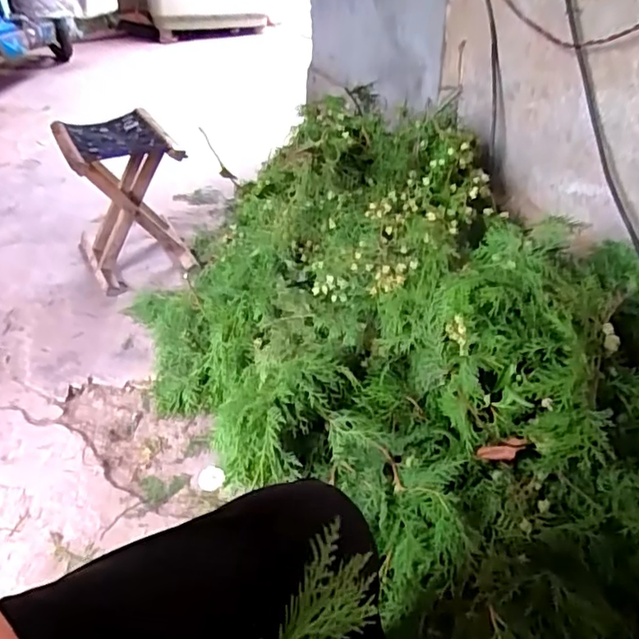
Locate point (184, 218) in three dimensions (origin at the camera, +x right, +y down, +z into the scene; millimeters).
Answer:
(-376, -282, 1591)

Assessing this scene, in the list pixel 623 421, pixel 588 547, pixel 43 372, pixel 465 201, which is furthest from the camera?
pixel 43 372

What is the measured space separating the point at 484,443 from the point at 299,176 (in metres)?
0.56

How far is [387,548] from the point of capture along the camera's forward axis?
0.71 metres

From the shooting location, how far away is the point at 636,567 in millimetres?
585

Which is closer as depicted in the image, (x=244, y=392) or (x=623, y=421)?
(x=623, y=421)

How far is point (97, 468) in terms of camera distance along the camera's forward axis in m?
0.94

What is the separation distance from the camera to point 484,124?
1.21m

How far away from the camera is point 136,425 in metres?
1.04

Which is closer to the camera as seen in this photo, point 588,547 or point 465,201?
point 588,547

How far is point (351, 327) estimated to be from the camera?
94.2 cm

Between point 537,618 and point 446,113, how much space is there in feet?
2.92

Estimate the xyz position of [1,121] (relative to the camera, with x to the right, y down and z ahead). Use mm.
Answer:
(-1209, -750, 2174)

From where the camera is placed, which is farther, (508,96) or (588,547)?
(508,96)

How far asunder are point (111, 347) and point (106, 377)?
0.08m

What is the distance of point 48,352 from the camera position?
3.849 ft

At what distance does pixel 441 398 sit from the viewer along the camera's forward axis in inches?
31.93

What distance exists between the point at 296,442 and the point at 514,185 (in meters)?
0.74

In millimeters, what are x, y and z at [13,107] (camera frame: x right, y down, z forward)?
(-1156, -802, 2162)

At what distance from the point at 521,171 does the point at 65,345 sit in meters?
1.02

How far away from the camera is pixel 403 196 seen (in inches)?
41.60

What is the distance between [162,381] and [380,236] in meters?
0.50

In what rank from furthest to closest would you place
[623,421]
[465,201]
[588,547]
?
1. [465,201]
2. [623,421]
3. [588,547]
